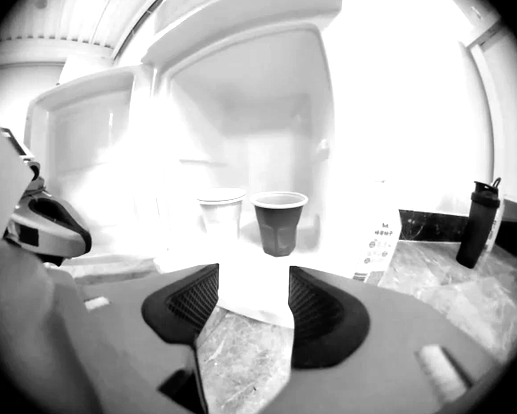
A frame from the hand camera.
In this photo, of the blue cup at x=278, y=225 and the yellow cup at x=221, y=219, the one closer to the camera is the blue cup.
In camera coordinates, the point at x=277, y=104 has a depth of 24.0 centimetres.
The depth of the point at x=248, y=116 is 26.9 centimetres.
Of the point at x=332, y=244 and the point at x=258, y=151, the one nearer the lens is the point at x=332, y=244.
